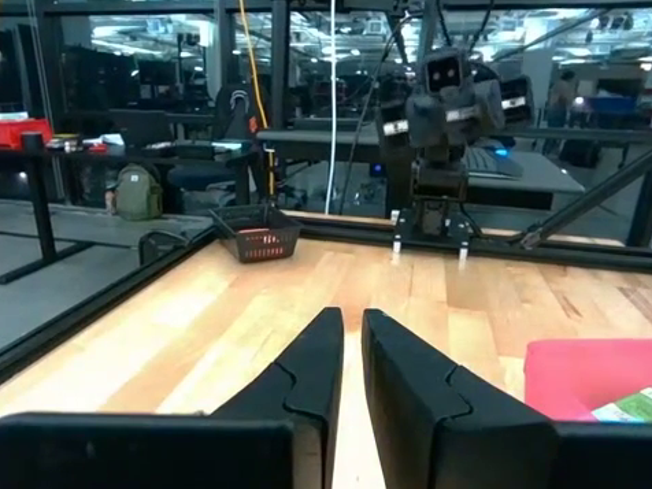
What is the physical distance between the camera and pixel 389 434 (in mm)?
80

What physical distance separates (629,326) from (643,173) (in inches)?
10.12

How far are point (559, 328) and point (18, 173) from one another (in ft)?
16.116

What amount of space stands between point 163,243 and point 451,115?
452mm

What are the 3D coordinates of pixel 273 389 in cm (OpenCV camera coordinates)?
(-0.8, 2.1, 6.4)

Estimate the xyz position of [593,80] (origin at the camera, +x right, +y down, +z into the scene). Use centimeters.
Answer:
(202.5, -124.5, 342.8)

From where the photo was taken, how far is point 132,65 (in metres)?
3.694

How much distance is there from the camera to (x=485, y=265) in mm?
712

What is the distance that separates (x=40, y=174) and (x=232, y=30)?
5.816 ft

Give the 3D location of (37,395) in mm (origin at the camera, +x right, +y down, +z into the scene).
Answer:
(-244, 128, 361)

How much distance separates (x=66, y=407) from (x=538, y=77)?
3935 millimetres

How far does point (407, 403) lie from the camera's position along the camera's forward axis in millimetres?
70

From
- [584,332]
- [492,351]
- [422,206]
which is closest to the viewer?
[492,351]

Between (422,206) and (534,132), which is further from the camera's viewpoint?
(534,132)

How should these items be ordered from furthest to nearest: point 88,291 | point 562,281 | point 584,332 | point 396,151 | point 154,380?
point 88,291 → point 562,281 → point 396,151 → point 584,332 → point 154,380

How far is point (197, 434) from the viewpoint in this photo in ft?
0.112

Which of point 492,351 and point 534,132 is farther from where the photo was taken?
point 534,132

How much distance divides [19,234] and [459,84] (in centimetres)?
384.5

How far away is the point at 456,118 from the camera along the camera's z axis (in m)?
0.555

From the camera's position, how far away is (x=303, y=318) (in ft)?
1.685

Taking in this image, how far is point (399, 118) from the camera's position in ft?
1.902

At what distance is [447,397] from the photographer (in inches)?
2.50

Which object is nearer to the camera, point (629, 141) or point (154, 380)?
point (154, 380)
